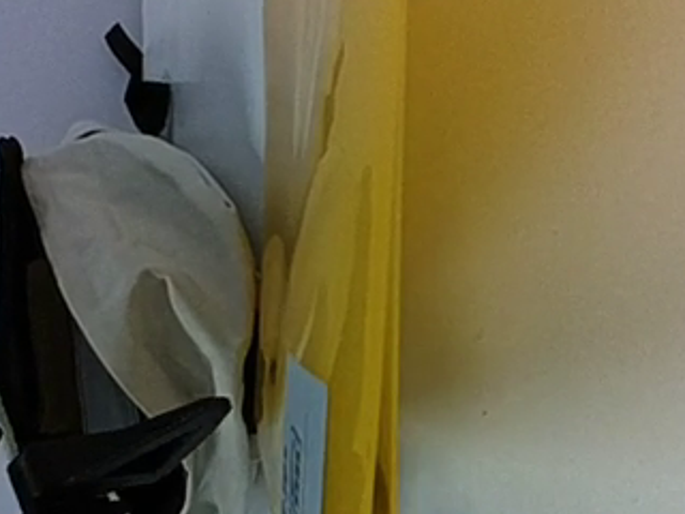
Is it more than 500 millimeters from the camera to the spot at [444, 403]?
(1) Yes
(2) No
Answer: 2
At what distance from the camera does the spot at [478, 146] appear?
(1) 512 millimeters
(2) 343 millimeters
(3) 763 millimeters
(4) 230 millimeters
Answer: 4
Which is further off, the spot at [583, 127] or the spot at [56, 202]?
(1) the spot at [583, 127]
(2) the spot at [56, 202]
Answer: 2
How far away does the spot at [634, 264] sit from the point where this was shot?
(1) 171 millimeters
(2) 363 millimeters
Answer: 1
